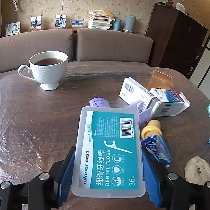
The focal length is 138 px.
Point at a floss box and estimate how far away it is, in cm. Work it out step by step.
Location: (108, 150)
Opposite edges: (75, 150), (141, 154)
Size in pixels = sqrt((141 - 75)^2 + (154 - 150)^2) = 66 px
True size ≈ 5.1 cm
Depth = focal length * true size / size in pixels = 138 * 5.1 / 66 = 10.7 cm
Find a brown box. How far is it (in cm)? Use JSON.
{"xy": [161, 80], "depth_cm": 30.0}
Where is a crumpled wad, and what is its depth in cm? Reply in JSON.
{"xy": [197, 169], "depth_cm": 18.7}
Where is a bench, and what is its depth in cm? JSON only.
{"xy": [112, 46], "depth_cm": 133.6}
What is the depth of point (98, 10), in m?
1.236
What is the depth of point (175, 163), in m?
0.216
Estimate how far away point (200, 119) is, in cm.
32.3
